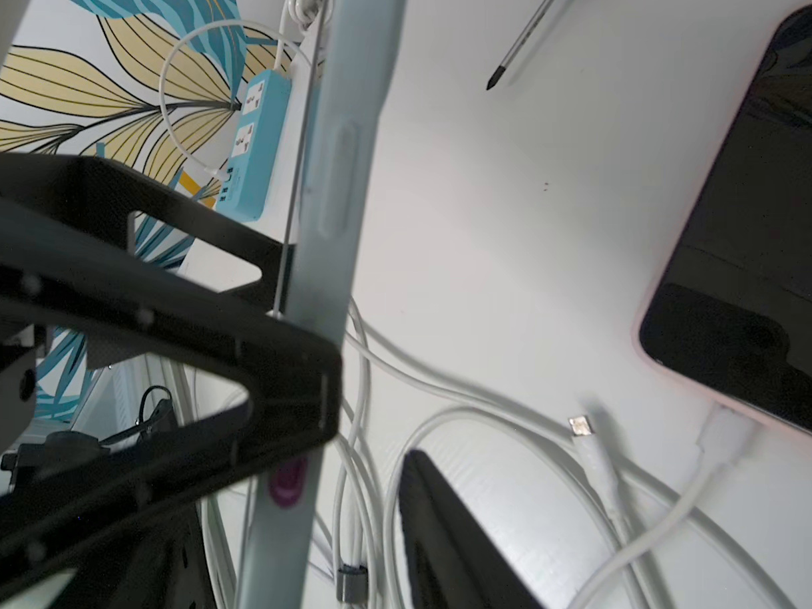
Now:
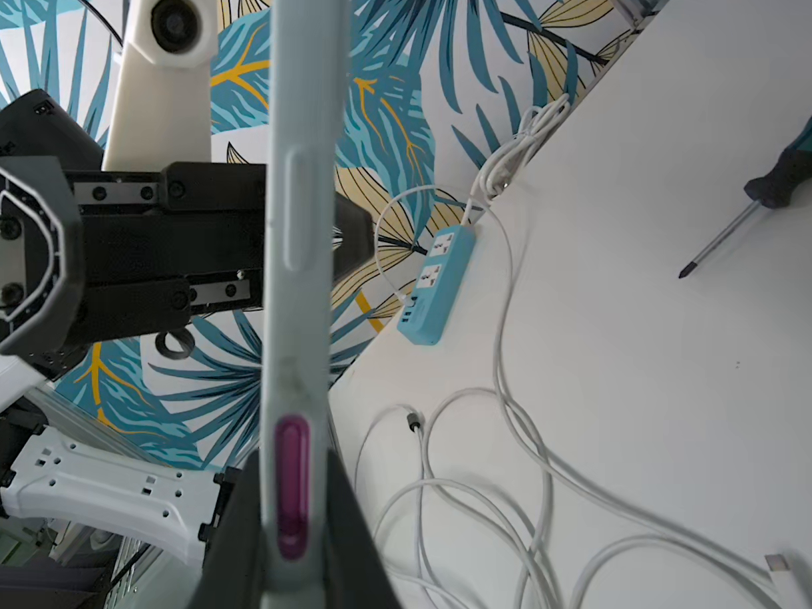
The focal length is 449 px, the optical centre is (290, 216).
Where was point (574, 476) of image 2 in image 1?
[389, 350]
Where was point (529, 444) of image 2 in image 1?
[348, 327]
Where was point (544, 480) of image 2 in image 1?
[362, 364]
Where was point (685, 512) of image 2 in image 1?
[493, 374]
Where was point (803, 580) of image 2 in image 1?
[605, 435]
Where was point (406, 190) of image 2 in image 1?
[200, 30]
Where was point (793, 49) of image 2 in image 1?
out of view
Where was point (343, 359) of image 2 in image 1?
[183, 250]
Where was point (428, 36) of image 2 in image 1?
out of view
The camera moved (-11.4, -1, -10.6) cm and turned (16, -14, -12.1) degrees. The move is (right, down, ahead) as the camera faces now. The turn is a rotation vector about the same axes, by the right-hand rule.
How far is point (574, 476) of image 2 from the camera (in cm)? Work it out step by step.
Match in image 1: (389, 350)
Lens distortion: small, but non-square pixels can throw off triangulation
Estimated depth ≈ 34.2 cm
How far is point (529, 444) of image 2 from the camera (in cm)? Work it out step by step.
Match in image 1: (348, 327)
Lens distortion: small, but non-square pixels can throw off triangulation
Estimated depth ≈ 38.5 cm
